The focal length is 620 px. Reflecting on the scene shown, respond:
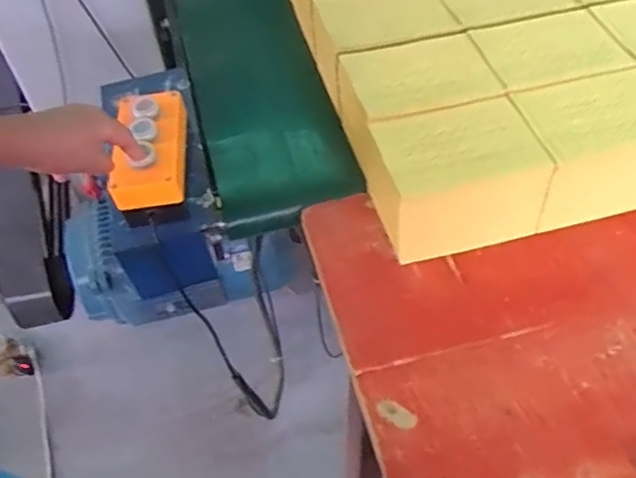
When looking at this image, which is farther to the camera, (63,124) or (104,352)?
(104,352)

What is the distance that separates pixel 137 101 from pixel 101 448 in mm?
983

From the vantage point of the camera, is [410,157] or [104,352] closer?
[410,157]

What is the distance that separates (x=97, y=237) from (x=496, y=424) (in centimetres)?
93.6

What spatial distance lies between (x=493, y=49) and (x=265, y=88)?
1.321 feet

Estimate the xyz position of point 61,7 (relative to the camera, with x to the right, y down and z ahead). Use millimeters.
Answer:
(-431, -389, 1051)

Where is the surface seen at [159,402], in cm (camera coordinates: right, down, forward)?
(-37.1, 38.0, 145.6)

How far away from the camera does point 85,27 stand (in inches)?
43.72

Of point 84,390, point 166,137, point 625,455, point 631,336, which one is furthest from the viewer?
point 84,390

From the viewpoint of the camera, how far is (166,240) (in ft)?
2.253

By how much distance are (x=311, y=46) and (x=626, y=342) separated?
0.539 m

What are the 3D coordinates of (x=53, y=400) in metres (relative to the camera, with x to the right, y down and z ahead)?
(-0.626, 0.382, 1.482)

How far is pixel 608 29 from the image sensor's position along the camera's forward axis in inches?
29.51

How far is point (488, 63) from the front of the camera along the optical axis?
2.342 feet

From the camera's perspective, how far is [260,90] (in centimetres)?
101.1

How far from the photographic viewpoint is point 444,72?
0.698m

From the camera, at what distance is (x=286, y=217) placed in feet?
2.450

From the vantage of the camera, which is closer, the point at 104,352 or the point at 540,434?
the point at 540,434

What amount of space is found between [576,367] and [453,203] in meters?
0.195

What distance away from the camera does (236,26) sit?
38.87 inches

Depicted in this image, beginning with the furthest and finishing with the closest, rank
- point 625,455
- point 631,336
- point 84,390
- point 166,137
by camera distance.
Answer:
point 84,390, point 166,137, point 631,336, point 625,455

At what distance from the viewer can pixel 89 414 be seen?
1.459m

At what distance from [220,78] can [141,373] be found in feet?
2.646
